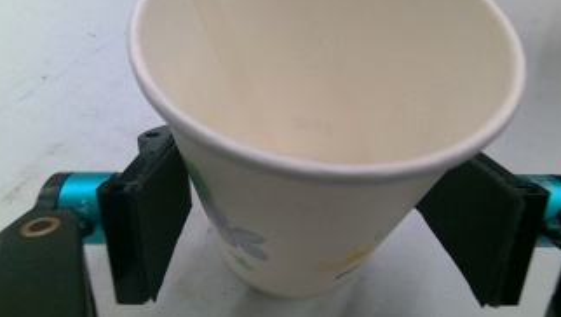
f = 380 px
[request] the depth at the point at (434, 51)? Report lengths in centimeters. Leave out the unit.
[reply] 7.5
[request] Need depth of the point at (13, 185) from the camera. Report lengths in centimeters. Leave out the unit.
[reply] 13.3
[request] The point at (424, 147) and the point at (161, 222): distance? Report lengths in centimeters. Leave out the unit.
[reply] 5.7
[request] For this image, determine the depth of the point at (169, 234). Report lengths in centimeters. Leave out the unit.
[reply] 8.5
